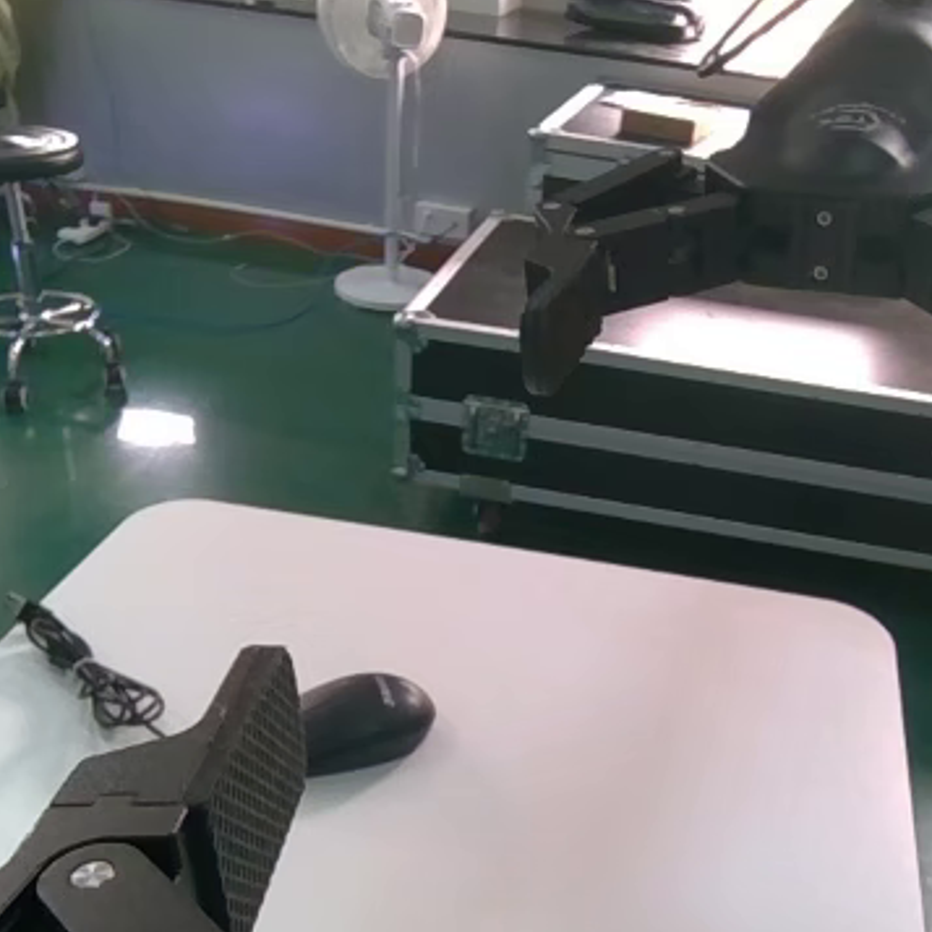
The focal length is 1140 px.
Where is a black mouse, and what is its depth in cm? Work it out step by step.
Location: (366, 721)
Opposite edges: (361, 675), (374, 766)
Size in pixels = √((374 - 361)² + (766 - 675)²) = 92 px
True size ≈ 5.2 cm
Depth = focal length × true size / size in pixels = 1140 × 5.2 / 92 = 64.4 cm
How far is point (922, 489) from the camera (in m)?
1.870
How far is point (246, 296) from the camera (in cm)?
317.0
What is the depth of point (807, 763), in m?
0.668
